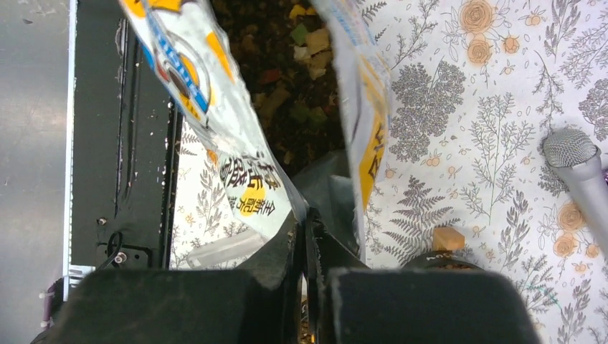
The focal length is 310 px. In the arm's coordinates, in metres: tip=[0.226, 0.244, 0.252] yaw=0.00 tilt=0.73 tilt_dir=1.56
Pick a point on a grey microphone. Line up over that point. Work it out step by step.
Grey microphone: at (573, 153)
Spot straight below the gripper: (306, 160)
Error right in the picture ≈ 0.304 m
Error up in the picture ≈ 0.011 m
Picture right, in the arm's axes = (cos(yaw), sin(yaw)) = (cos(0.00), sin(0.00)) = (1.000, 0.000)
Picture up, in the arm's axes = (-sin(yaw), cos(yaw)) = (0.000, 1.000)
Move = error right × picture right + error up × picture up = 0.304 × (1.000, 0.000) + 0.011 × (0.000, 1.000) = (0.304, 0.011) m
New position = tip + move = (0.226, 0.244) + (0.304, 0.011) = (0.530, 0.255) m
Distance to move = √(0.304² + 0.011²) = 0.304 m
Lined up already (within 0.02 m)? 0.304 ≥ 0.02, so no
